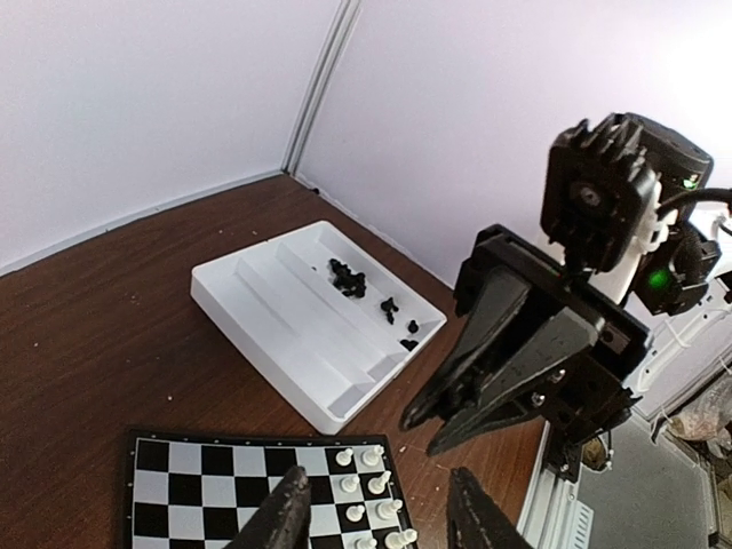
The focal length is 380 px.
Q: What's the distance to point 596,109 from the camera position?
A: 21 inches.
Q: Report the depth value at point 435,357.
A: 23 inches.
Q: What's the distance from my viewpoint to point 698,361?
A: 23 inches.
Q: What distance separates point 570,413 from point 435,357?
A: 16 inches.
